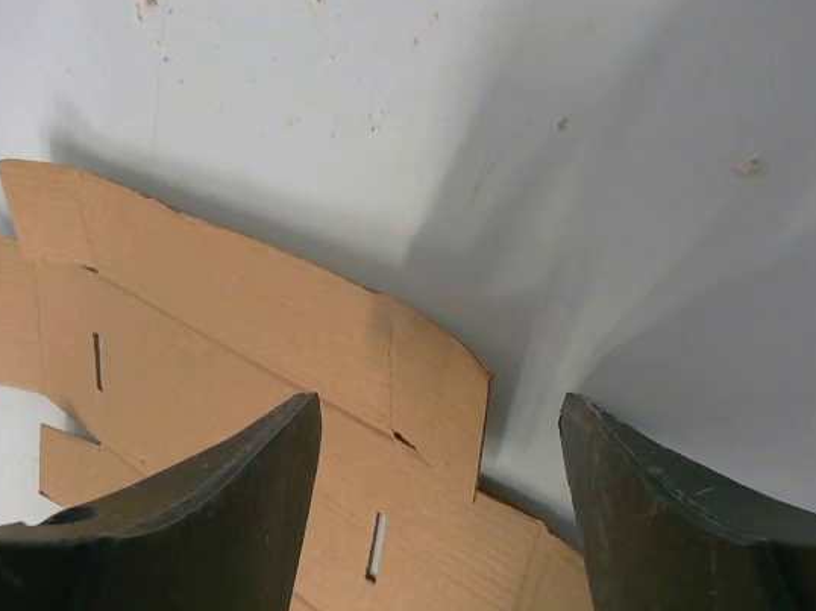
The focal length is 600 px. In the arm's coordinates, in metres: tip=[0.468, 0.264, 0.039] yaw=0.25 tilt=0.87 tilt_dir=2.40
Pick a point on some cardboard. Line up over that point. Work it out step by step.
Cardboard: pixel (163, 325)
Going straight down, the gripper lands at: (487, 373)
Offset right in the image ~ -0.164 m
Offset up in the image ~ -0.001 m
Image right, in the arm's axes = (cos(yaw), sin(yaw)) = (cos(0.25), sin(0.25)) = (0.969, 0.247)
Image up, in the arm's axes = (-sin(yaw), cos(yaw)) = (-0.247, 0.969)
Move = offset right * image right + offset up * image up = -0.164 * (0.969, 0.247) + (-0.001) * (-0.247, 0.969) = (-0.159, -0.041) m
New position = tip + move = (0.468, 0.264) + (-0.159, -0.041) = (0.309, 0.223) m
Distance to move = sqrt((-0.159)**2 + (-0.041)**2) = 0.164 m
Lined up to begin with (within 0.02 m)? 0.164 >= 0.02, so no
